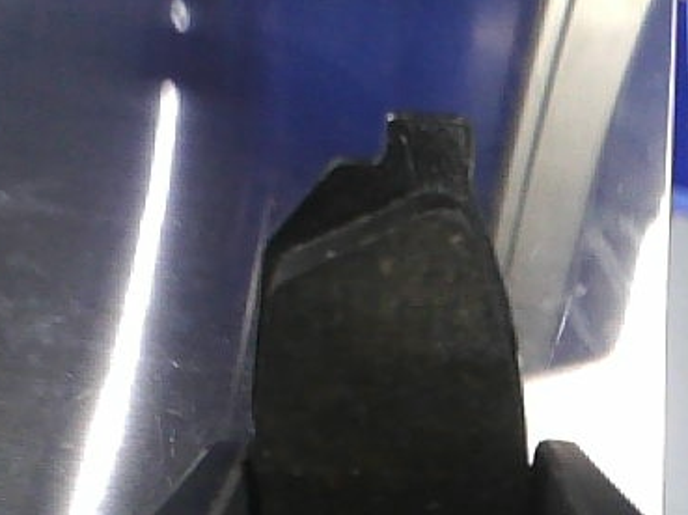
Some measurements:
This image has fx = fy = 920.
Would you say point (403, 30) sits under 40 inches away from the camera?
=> Yep
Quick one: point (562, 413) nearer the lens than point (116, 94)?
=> Yep
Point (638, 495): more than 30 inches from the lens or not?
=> Nope
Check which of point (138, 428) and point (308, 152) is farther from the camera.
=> Point (308, 152)
